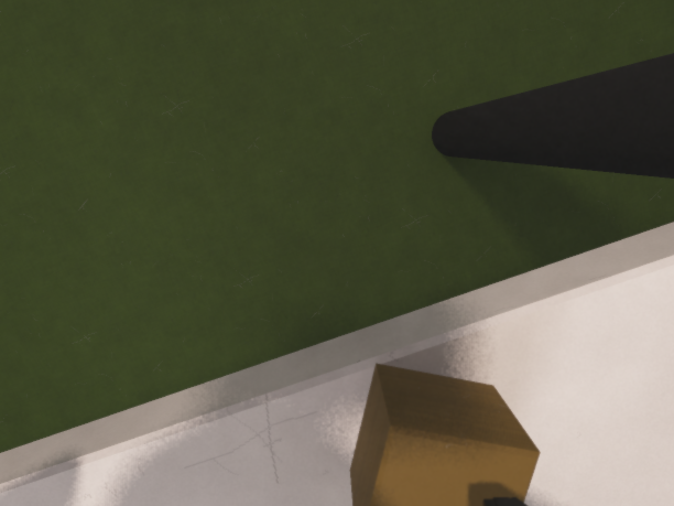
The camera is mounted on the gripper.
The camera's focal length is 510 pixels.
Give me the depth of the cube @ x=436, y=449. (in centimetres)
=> 11.7 centimetres, roughly.
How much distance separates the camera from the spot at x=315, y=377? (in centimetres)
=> Around 15.3 centimetres.
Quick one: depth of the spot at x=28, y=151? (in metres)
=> The camera is 1.013 metres from the spot at x=28, y=151.
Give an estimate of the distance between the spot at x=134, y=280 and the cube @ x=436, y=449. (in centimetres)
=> I'd say 105.7 centimetres.
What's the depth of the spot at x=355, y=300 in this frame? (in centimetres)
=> The depth is 109.4 centimetres.
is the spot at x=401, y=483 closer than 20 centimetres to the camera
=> Yes
